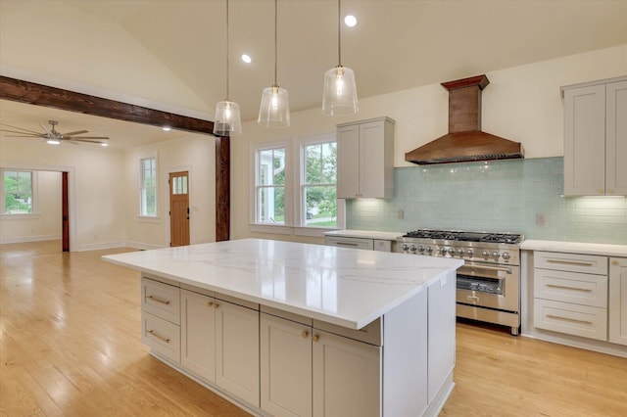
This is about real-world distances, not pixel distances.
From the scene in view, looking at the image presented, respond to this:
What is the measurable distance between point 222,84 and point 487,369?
17.1 ft

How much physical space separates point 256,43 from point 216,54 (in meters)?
0.77

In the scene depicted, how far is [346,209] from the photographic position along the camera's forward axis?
16.1ft

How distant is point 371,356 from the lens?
1.40m

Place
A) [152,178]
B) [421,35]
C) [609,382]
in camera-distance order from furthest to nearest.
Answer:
1. [152,178]
2. [421,35]
3. [609,382]

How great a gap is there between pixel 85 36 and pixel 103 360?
4339 millimetres

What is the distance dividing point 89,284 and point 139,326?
2429mm

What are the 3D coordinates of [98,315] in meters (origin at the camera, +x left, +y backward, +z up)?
(2.46, -3.77, -1.23)

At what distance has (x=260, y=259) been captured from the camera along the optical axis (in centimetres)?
232

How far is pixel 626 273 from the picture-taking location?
2746 millimetres

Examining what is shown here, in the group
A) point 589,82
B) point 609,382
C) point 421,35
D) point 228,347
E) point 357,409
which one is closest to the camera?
point 357,409

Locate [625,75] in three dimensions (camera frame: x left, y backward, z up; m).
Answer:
(-2.76, -2.90, 1.17)

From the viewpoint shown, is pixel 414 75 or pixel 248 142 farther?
pixel 248 142

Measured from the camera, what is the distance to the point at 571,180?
310cm

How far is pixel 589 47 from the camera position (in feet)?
10.6

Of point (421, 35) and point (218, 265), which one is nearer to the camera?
point (218, 265)

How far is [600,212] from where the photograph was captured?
10.6 ft

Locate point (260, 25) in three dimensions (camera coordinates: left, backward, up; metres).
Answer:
(0.67, -4.15, 2.31)

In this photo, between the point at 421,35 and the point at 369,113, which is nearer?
the point at 421,35

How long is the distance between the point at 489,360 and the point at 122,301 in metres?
4.22

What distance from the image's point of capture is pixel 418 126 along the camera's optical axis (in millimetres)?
4258

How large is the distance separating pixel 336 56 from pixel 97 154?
789 cm

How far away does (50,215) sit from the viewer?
10938 mm
